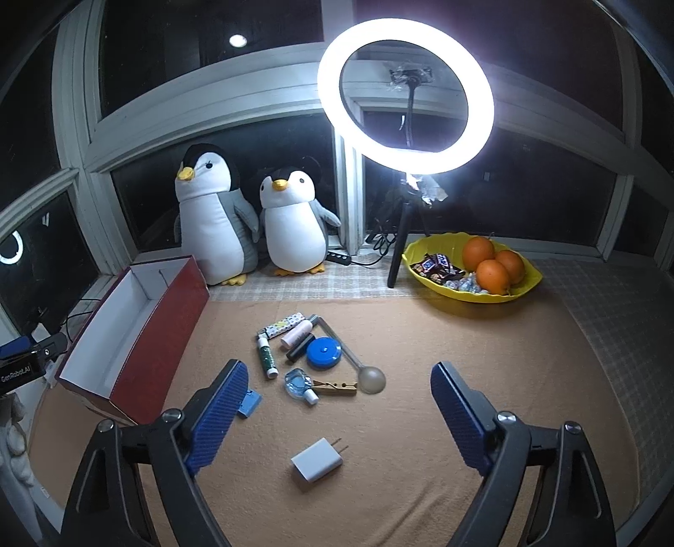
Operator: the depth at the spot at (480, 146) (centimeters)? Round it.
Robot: 27 centimeters
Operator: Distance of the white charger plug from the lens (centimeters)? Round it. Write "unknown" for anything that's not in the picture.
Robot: 23 centimeters
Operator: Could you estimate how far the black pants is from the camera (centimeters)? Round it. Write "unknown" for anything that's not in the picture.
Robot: unknown
